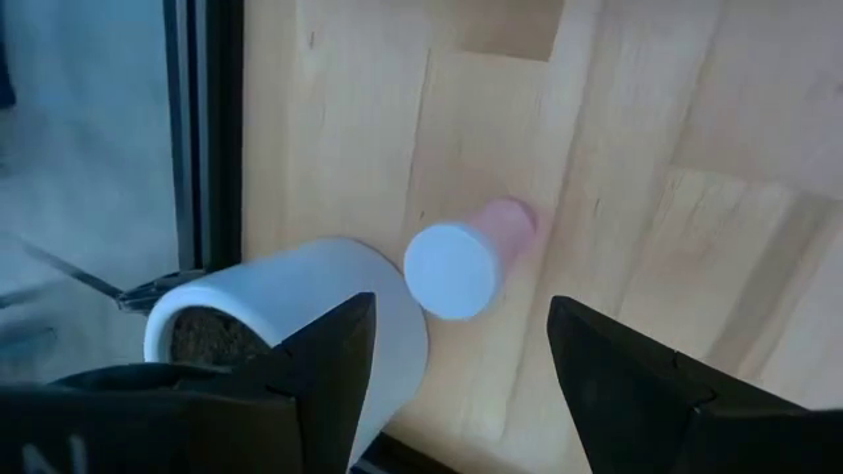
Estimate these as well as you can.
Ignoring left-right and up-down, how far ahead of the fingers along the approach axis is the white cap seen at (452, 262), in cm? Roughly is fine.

1 cm

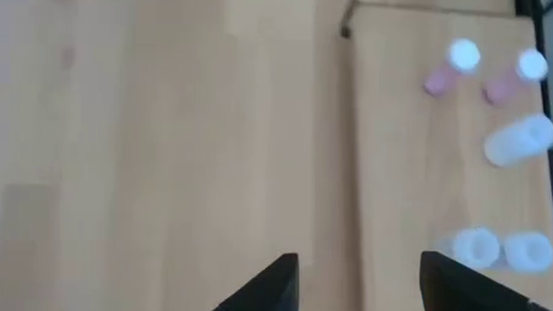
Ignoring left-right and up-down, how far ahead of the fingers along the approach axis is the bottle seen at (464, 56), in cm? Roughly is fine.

25 cm

